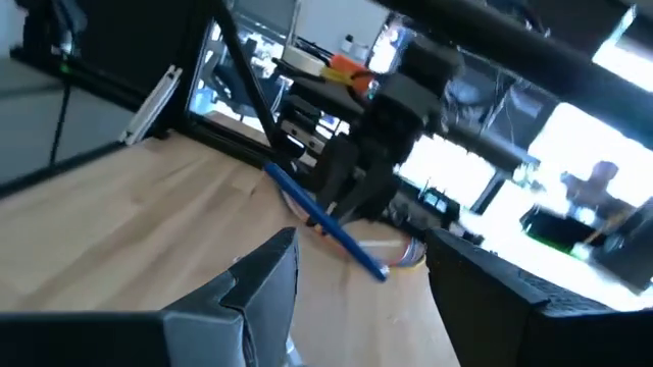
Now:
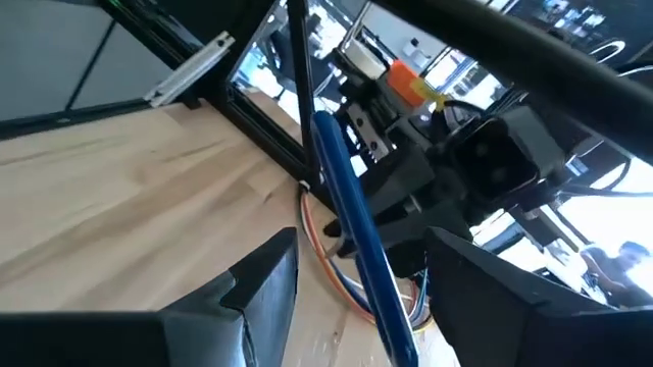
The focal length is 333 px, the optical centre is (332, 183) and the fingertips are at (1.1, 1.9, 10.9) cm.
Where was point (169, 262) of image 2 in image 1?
[185, 253]
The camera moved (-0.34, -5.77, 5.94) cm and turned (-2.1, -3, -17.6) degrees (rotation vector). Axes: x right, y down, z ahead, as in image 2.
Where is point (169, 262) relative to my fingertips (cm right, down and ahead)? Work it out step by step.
Match in image 1: (185, 253)
Lens distortion: small
With the camera's turn undone = (185, 253) rotated by (2.1, 3, 17.6) degrees = (194, 195)
Shift in y = 195 - 262 = -67 px
Pixels from centre = 195 - 183 = 12 px
Depth = (focal length * move down - pixels from centre * move ahead) / shift = (333 * (-5.77) - 12 * 5.94) / (-67) = (-1921.41 - 71.28) / (-67) = -1992.69 / (-67) = 29.7 cm
Right of the camera = (x - centre x) * depth / focal length = (169 - 332) * 29.7 / 333 = -14.5 cm
Down from the camera = (y - centre y) * depth / focal length = (262 - 183) * 29.7 / 333 = 7.0 cm
From the fingertips = (right, down, depth) - fingertips = (-14.5, 7.0, 29.7) - (1.1, 1.9, 10.9) = (-15.6, 5.1, 18.8) cm
Between the fingers? no
